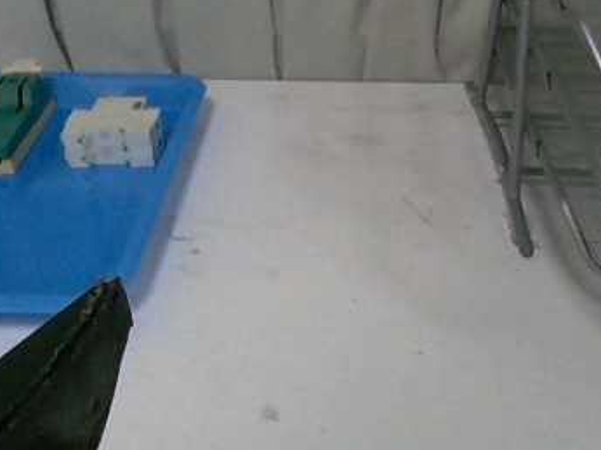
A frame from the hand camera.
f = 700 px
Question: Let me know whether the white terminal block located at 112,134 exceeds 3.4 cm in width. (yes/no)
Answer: Yes

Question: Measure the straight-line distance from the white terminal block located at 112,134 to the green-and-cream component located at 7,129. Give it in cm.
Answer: Measured in 3D, the distance from the white terminal block located at 112,134 to the green-and-cream component located at 7,129 is 9.6 cm.

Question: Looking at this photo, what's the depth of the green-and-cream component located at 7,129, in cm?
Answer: The green-and-cream component located at 7,129 sits 60.3 cm from the camera.

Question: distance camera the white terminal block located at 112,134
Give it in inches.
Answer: The depth of the white terminal block located at 112,134 is 23.3 in.

